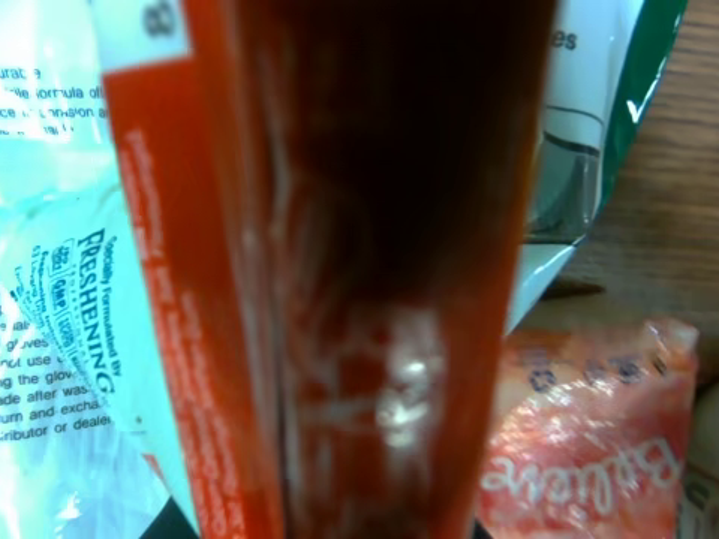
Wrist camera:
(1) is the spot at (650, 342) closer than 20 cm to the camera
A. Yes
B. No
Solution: A.
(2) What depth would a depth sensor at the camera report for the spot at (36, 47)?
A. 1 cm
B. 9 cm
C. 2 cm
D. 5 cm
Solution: B.
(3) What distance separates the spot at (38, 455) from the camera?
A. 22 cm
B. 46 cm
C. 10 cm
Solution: C.
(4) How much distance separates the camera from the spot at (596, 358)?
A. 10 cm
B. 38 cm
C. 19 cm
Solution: A.
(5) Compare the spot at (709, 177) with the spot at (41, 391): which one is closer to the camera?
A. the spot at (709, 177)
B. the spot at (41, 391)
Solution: B.
